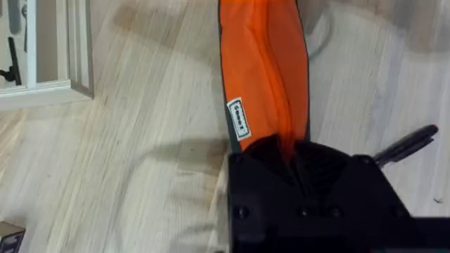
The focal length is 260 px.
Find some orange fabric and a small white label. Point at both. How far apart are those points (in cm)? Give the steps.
Orange fabric: at (264, 53), depth ~ 20.2 cm
Small white label: at (235, 104), depth ~ 23.5 cm
Gap across the image ~ 4.3 cm
Depth gap = 23.5 - 20.2 = 3.3 cm
Distance = sqrt(gap across the image**2 + depth gap**2) = sqrt(4.3**2 + 3.3**2) = 5.4 cm
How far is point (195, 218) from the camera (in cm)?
26.7
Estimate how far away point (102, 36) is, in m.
0.302
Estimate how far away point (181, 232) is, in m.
0.265
